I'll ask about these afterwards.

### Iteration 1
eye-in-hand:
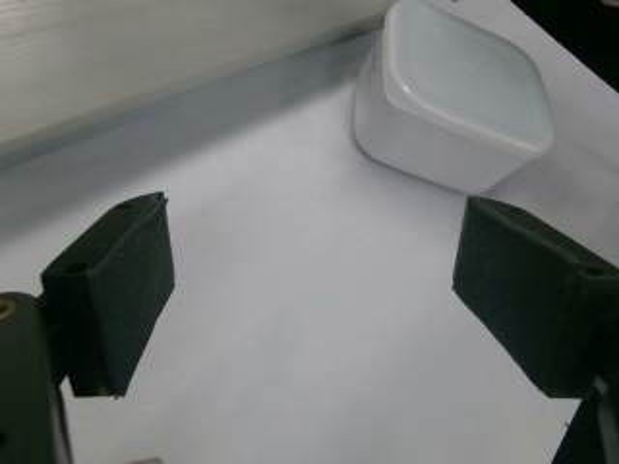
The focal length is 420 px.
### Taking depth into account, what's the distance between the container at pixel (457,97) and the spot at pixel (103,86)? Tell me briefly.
Estimated: 21.1 cm.

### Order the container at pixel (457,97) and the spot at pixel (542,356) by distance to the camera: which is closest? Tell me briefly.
Pretty sure it's the spot at pixel (542,356).

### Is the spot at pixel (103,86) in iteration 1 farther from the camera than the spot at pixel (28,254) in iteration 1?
yes

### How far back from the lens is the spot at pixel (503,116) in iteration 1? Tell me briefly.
About 27.0 cm.


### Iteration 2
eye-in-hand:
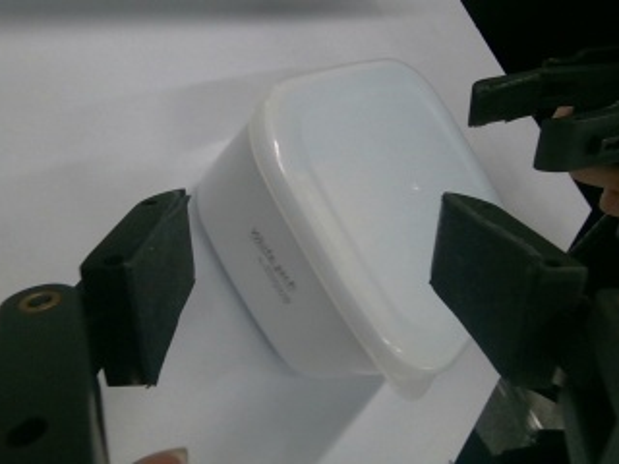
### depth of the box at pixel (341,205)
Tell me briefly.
Estimated at 13.6 cm.

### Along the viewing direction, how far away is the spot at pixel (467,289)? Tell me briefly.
About 9.8 cm.

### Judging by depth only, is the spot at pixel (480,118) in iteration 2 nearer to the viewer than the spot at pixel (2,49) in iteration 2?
no

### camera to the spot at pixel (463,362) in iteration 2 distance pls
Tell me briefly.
Around 25.6 cm.

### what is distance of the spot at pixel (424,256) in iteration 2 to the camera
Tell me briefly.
15.6 cm, roughly.

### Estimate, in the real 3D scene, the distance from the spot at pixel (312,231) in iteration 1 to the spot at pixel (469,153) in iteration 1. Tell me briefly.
Best guess: 11.4 cm.

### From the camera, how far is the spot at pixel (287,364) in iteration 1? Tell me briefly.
Depth: 21.2 cm.

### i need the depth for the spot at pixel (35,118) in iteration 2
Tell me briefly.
The camera is 14.8 cm from the spot at pixel (35,118) in iteration 2.

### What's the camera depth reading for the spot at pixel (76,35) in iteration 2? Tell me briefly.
17.1 cm from the camera.

